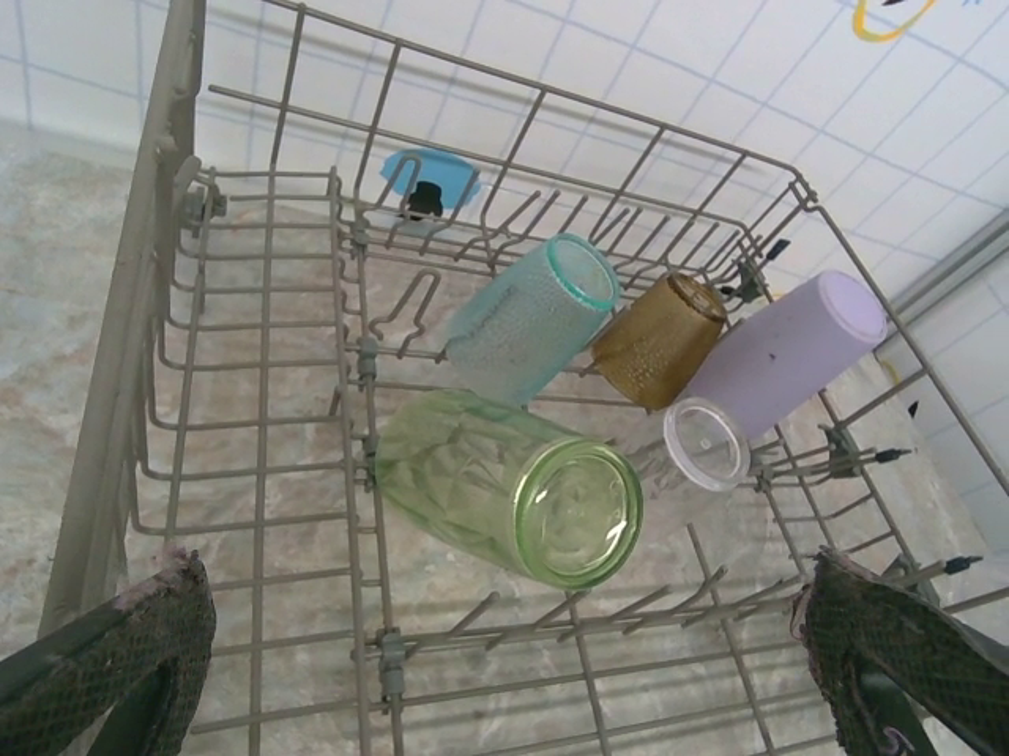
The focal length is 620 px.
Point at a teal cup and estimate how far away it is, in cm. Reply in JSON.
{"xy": [528, 322], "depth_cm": 36.0}
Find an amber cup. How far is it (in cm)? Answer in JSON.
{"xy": [661, 340], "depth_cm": 41.8}
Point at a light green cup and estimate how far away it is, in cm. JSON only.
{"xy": [513, 492], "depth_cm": 24.2}
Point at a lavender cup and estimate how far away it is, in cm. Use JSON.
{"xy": [781, 355], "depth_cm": 43.0}
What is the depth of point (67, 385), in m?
0.348
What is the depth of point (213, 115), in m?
0.480
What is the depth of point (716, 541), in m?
0.474
